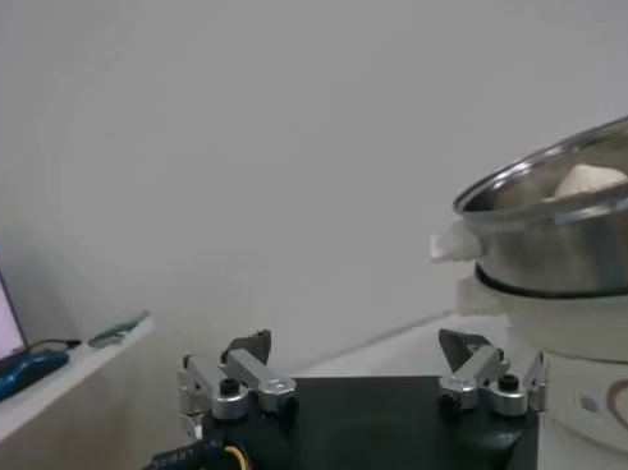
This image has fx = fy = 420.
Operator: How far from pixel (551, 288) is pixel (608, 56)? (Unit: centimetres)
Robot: ~50 centimetres
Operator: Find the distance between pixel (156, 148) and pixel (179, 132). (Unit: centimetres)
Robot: ~5 centimetres
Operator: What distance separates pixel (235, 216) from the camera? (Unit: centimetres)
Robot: ~76 centimetres
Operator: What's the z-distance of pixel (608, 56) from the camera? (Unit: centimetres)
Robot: ~61 centimetres
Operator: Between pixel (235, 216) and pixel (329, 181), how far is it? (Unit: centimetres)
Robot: ~18 centimetres
